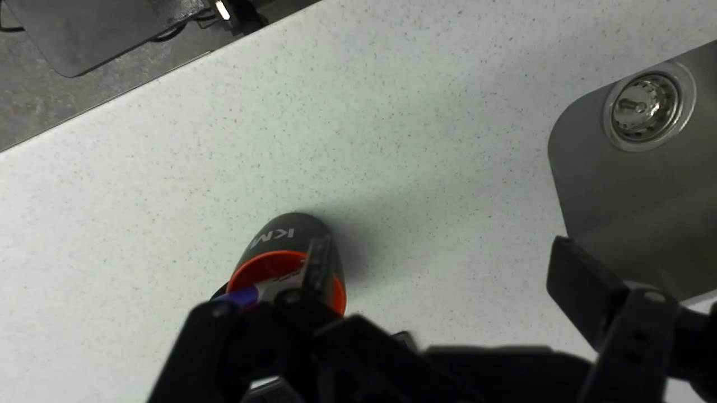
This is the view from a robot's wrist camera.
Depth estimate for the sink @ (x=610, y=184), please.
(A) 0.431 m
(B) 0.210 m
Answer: A
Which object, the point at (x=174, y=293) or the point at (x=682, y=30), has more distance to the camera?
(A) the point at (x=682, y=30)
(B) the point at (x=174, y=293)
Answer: B
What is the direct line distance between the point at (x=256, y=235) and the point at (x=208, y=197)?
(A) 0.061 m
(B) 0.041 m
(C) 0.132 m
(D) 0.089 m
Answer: A
